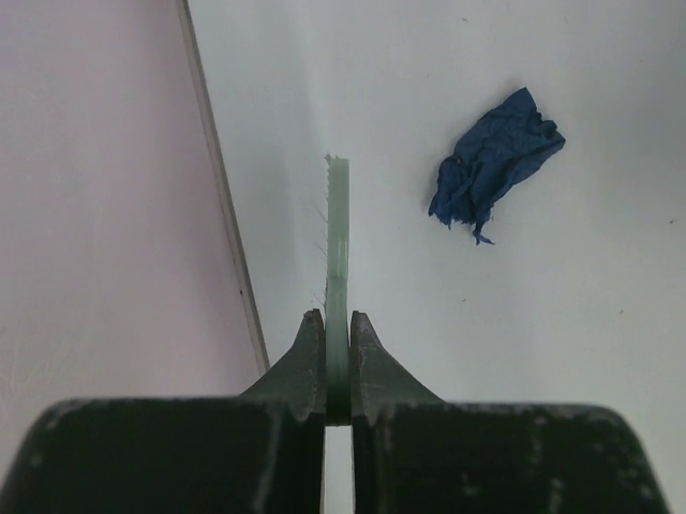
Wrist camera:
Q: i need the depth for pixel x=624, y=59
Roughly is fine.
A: 285 mm
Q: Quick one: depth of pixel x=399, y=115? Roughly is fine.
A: 353 mm
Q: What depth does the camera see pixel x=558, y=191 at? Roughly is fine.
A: 312 mm
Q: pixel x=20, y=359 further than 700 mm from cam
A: no
